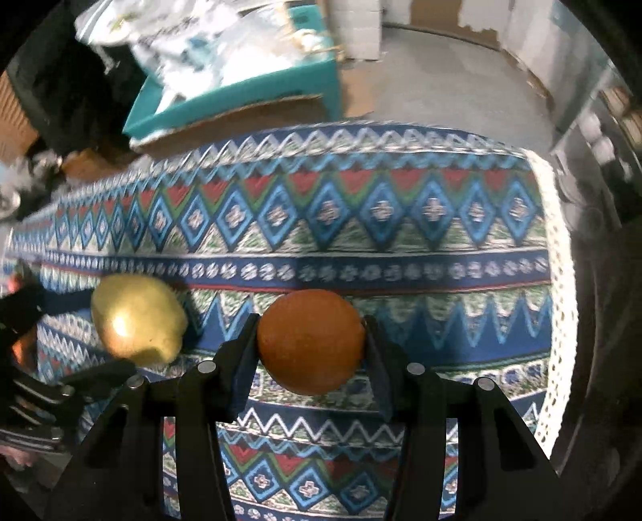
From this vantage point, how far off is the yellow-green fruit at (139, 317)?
12.7 cm

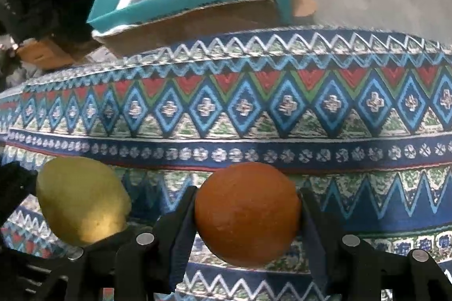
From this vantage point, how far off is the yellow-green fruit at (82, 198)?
13.2 cm

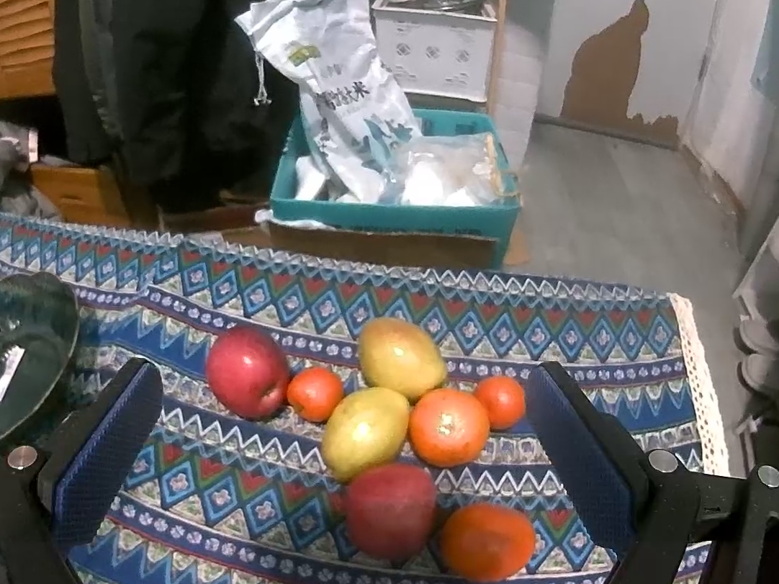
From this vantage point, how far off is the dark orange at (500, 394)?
32.8 cm

